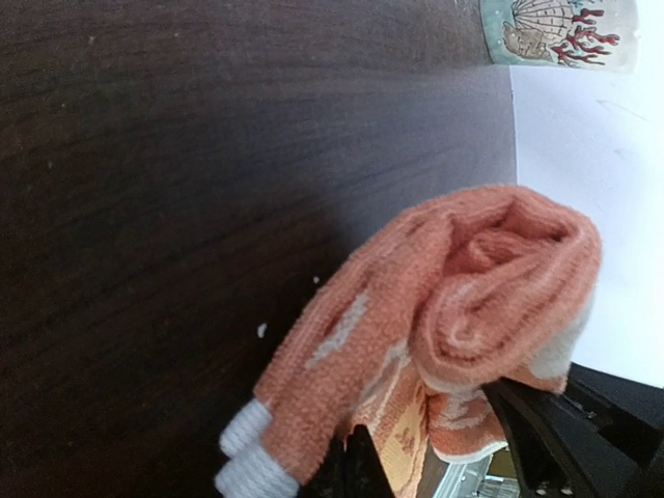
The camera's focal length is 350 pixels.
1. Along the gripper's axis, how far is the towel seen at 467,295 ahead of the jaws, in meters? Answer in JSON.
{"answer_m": 0.008}
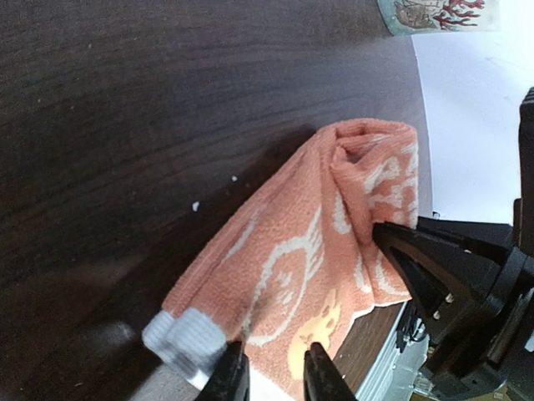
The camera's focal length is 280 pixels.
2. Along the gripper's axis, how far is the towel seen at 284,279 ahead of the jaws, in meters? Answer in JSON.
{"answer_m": 0.028}
